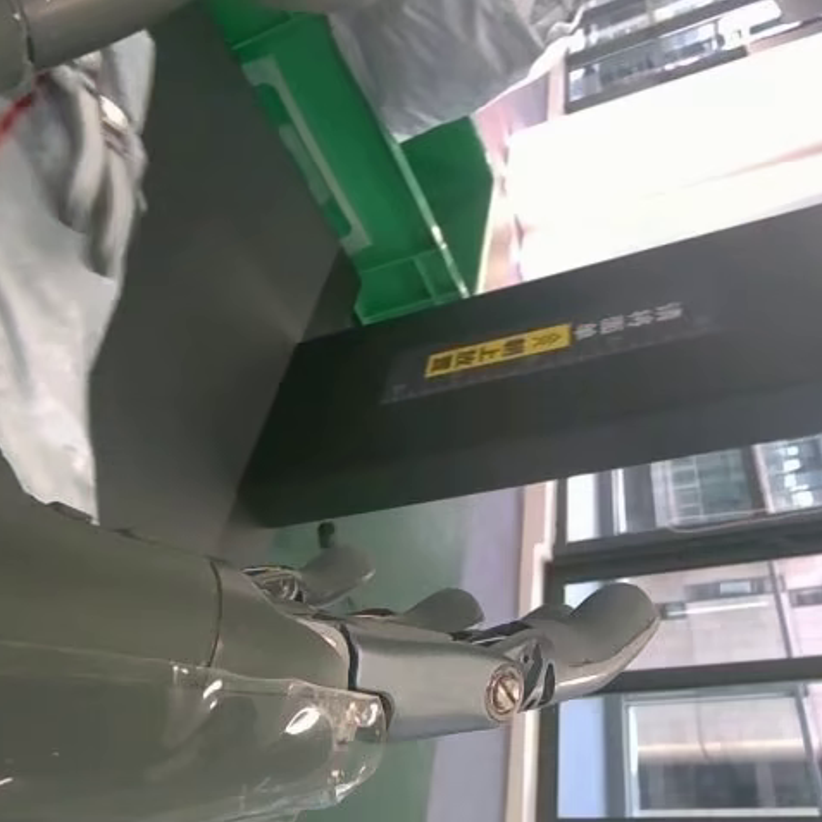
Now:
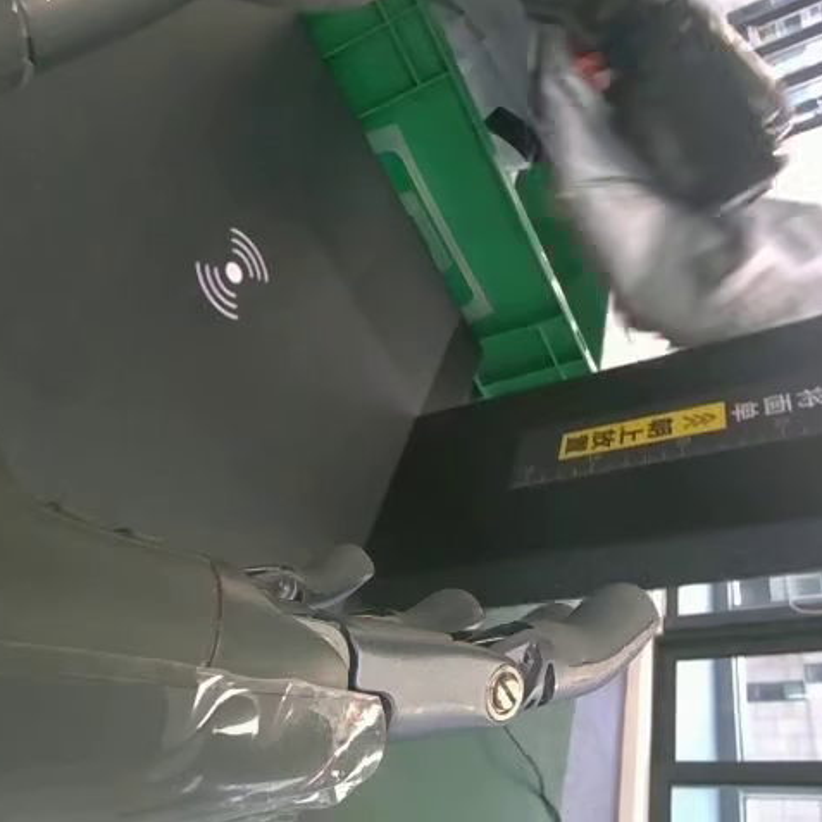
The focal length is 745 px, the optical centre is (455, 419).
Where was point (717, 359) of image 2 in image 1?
[561, 288]
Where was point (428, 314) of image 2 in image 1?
[308, 246]
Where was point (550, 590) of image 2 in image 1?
[420, 492]
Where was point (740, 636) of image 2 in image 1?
[623, 559]
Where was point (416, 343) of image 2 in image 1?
[296, 274]
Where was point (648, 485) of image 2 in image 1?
[502, 396]
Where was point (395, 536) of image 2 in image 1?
[276, 450]
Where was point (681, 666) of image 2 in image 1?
[570, 588]
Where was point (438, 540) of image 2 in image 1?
[317, 453]
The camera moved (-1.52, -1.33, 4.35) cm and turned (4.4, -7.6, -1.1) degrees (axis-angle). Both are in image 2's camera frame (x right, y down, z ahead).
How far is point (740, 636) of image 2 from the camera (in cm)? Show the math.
In image 1: (623, 559)
Lens distortion: small
With the camera's turn undone = (623, 559) rotated by (-4.4, 7.6, 1.1) degrees = (731, 631)
Parallax in x = 731 − 740 = -9 px, too small to triangulate
Depth by eye ≈ 313.5 cm
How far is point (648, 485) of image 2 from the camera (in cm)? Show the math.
In image 1: (502, 396)
Lens distortion: small
With the camera's turn undone = (502, 396) rotated by (-4.4, 7.6, 1.1) degrees = (603, 455)
Parallax in x = 603 − 648 = -45 px
Pixels from centre = 603 − 455 = 148 px
Depth = (focal length × move right − pixels from centre × move ahead) ÷ parallax = (745 × (-1.52) − 148 × 4.35) ÷ (-45) = (-1132.4 − 643.8) ÷ (-45) = -1776.2 ÷ (-45) = 39.5 cm
